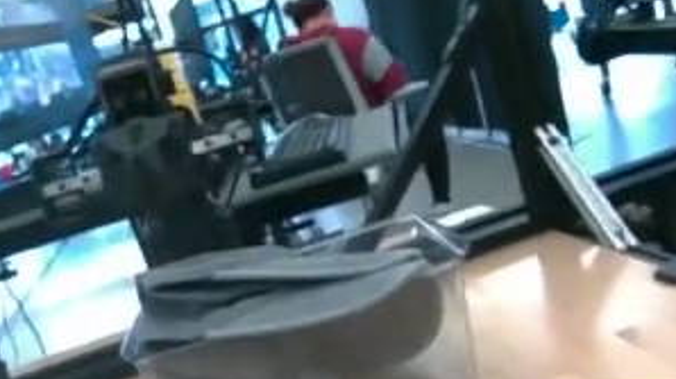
Operator: Estimate depth: the point near (282, 296). Give it in m. Just the number.
Robot: 0.479
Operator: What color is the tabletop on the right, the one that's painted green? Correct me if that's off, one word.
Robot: Tan
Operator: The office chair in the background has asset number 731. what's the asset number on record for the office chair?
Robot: The office chair's asset number is 731.
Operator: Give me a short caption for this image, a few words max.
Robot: Blurry workshop with person seated in background
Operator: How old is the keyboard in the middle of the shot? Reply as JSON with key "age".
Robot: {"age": "can't tell from the photo"}
